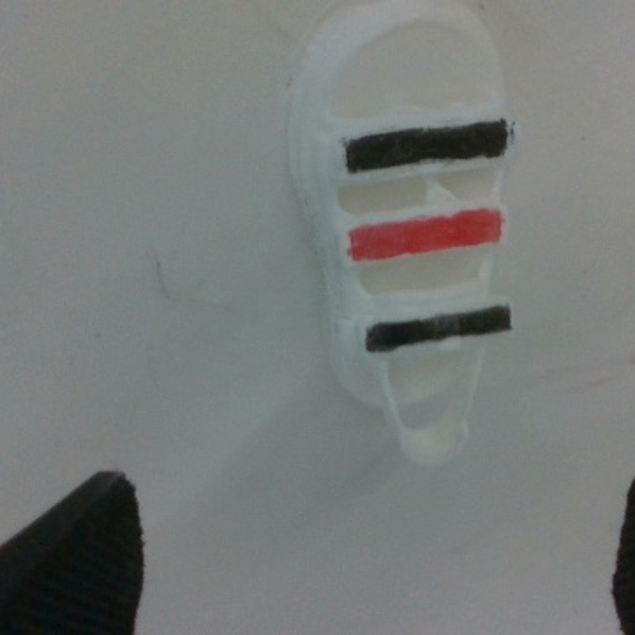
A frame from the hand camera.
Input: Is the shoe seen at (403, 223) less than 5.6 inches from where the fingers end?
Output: Yes.
